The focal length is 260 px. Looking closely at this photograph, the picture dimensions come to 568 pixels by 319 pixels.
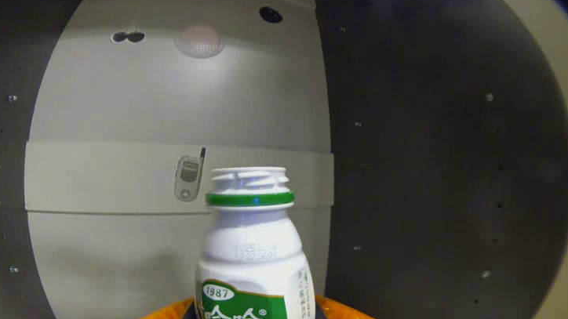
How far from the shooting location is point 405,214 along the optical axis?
226 mm

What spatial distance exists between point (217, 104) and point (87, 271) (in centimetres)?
24.6

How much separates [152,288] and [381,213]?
0.261 m

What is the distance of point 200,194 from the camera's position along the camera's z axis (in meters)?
0.238

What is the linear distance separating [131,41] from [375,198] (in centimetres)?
33.7

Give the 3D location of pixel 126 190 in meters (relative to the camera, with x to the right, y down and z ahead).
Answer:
(-0.147, 0.031, 0.200)

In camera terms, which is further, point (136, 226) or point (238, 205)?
point (136, 226)

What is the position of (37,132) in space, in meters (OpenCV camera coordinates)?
(-0.242, -0.039, 0.158)

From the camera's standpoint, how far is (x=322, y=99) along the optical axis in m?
0.331

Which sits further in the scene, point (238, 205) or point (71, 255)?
point (71, 255)

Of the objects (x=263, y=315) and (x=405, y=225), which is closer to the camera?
(x=263, y=315)

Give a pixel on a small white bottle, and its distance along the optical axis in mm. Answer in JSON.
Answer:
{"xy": [253, 293], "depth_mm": 87}

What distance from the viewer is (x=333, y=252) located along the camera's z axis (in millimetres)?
309

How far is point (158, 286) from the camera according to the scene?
205 mm

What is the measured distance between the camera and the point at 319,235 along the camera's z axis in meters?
0.311

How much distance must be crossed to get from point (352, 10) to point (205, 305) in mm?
391

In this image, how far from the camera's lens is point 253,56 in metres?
0.287

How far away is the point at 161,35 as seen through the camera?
232 millimetres
